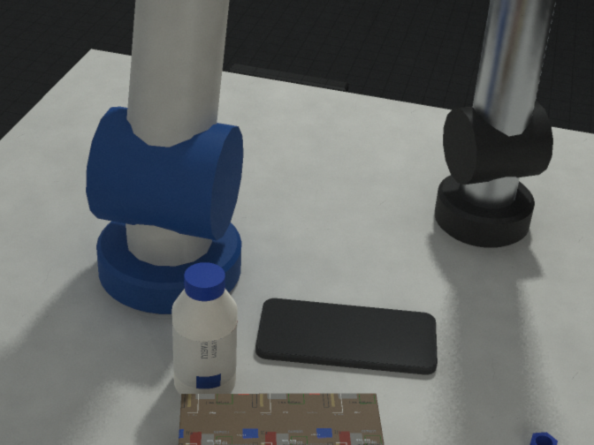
How distant is the bottle located at 204,333 from the phone located at 347,336? Roughly is fine. Spell it out.
=> One hundred fifty-one millimetres.
What distance is the point at 463,156 from the camera at? Roughly is fine. Spell it out.
=> Nine hundred thirty-six millimetres.
Distance of the phone located at 347,336 from the lens? Roughly is fine. Spell it out.
=> Eight hundred forty-five millimetres.
